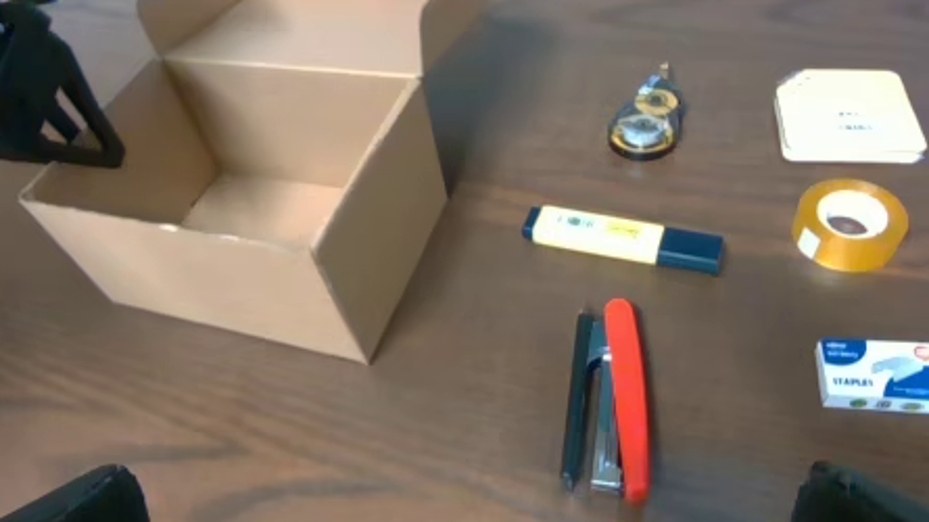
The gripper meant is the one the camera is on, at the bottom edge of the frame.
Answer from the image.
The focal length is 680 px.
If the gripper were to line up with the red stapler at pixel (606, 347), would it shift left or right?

Right

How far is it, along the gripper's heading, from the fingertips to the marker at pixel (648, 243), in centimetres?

28.9 cm

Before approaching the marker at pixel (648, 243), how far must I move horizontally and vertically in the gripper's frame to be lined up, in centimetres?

10.6 cm to the right and 7.6 cm down

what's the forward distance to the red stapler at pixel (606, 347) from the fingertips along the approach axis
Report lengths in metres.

0.228 m

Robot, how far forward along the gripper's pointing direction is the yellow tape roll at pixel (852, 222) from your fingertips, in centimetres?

28.1 cm

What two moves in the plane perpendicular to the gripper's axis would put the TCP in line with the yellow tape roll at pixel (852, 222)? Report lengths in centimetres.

21.6 cm to the right and 6.0 cm down

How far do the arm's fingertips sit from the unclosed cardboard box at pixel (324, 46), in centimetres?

38.8 cm

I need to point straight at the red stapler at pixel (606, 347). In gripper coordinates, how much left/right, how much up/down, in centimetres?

7.4 cm to the right and 10.9 cm down

